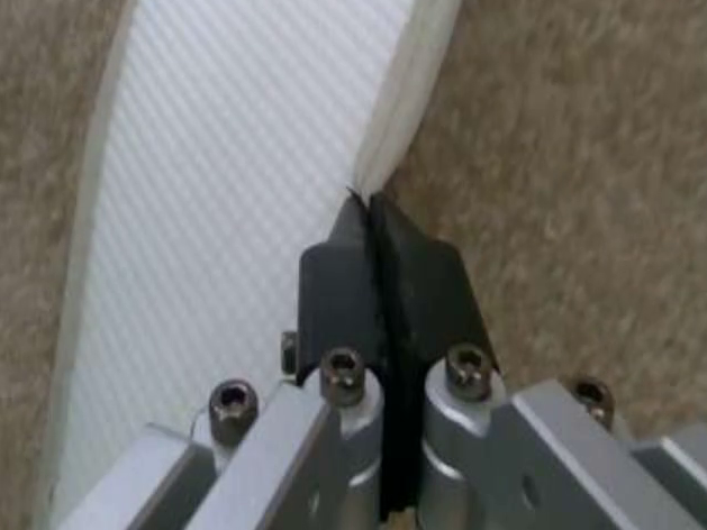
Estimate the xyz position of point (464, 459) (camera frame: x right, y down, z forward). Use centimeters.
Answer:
(1.8, 2.3, 9.0)

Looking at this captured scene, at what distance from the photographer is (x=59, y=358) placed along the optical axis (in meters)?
0.170

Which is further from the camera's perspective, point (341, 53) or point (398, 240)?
point (341, 53)

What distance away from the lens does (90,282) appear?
6.82 inches

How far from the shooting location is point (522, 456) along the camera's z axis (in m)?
0.080

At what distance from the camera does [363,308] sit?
4.13 inches

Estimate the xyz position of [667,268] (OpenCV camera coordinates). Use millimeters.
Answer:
(69, 0, 123)

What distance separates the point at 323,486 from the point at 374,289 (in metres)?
0.037

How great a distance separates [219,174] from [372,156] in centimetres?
5.3

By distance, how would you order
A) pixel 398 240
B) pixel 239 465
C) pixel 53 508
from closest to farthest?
pixel 239 465 < pixel 398 240 < pixel 53 508

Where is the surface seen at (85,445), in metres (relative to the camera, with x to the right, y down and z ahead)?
(-0.080, 0.040, 0.158)

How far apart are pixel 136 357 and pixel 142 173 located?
0.158ft

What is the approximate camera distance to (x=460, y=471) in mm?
91

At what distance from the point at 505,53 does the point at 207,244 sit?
9.5 centimetres

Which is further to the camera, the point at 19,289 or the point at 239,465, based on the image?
the point at 19,289

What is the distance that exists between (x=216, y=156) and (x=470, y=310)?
98 mm

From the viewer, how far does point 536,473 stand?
77 millimetres

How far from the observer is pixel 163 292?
0.538 feet

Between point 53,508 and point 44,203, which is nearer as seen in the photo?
point 53,508

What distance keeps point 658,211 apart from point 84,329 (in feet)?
0.535

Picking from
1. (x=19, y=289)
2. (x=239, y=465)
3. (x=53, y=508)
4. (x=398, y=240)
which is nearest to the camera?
(x=239, y=465)

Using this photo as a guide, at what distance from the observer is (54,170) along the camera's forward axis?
19.3 centimetres

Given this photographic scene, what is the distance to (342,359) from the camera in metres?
0.094
